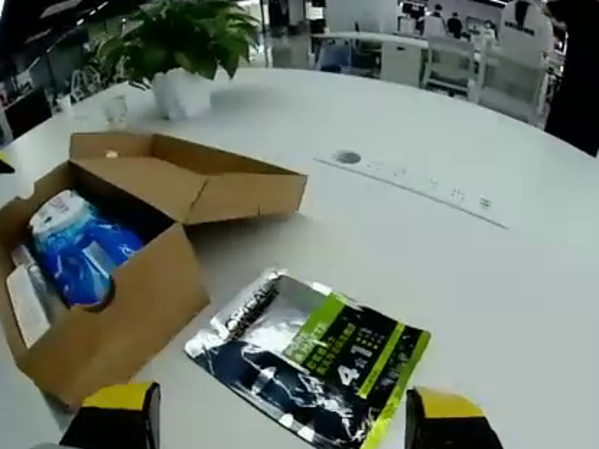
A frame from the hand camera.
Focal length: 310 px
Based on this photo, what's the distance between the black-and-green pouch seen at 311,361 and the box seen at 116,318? Approximately 142 millimeters.
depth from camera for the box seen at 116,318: 170 millimeters.
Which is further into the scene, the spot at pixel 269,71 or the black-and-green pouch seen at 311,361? Looks like the spot at pixel 269,71.
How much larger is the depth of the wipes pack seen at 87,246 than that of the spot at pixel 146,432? That's about 168 millimeters.
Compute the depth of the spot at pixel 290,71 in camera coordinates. Around 1049 millimeters.
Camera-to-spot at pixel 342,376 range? Somewhere near 197 millimeters.
